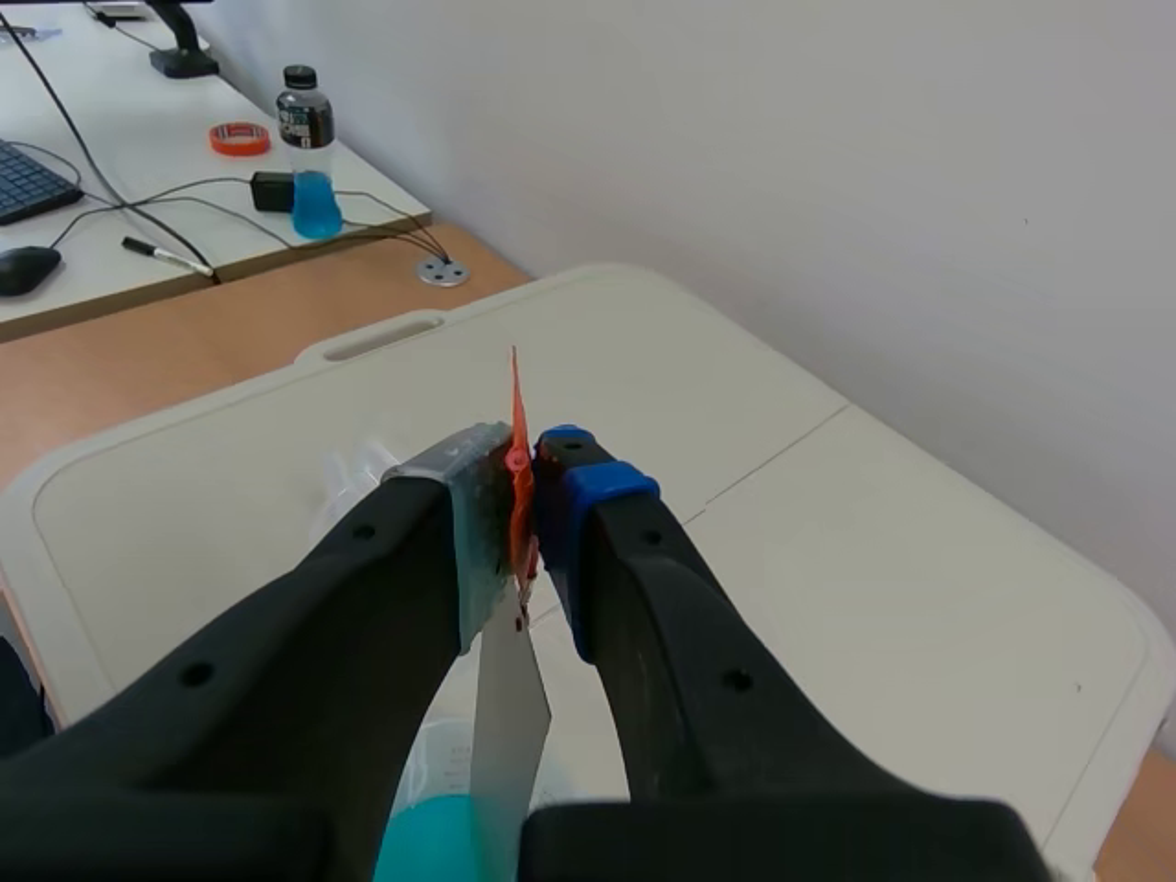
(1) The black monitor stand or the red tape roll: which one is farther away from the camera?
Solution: black monitor stand
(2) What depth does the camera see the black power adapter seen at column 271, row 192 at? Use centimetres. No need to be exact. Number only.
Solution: 105
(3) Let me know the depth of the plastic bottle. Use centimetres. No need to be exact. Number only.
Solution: 92
